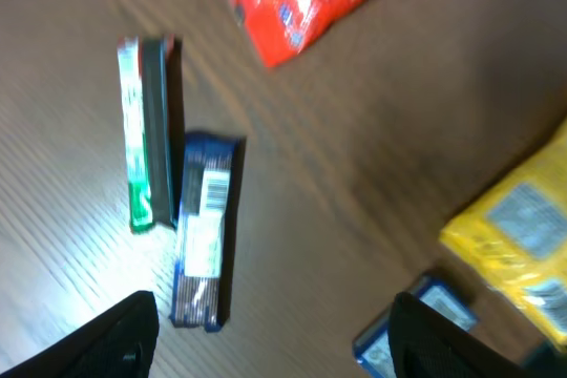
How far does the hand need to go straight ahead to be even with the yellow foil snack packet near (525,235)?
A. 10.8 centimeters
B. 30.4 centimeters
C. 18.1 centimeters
A
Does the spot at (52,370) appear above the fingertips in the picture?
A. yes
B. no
B
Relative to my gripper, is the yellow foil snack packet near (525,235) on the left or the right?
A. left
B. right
B
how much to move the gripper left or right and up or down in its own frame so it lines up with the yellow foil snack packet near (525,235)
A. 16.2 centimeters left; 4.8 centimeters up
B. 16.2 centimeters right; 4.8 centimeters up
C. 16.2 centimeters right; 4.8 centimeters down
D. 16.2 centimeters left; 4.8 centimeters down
C
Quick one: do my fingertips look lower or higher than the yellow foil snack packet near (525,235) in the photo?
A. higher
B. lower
B
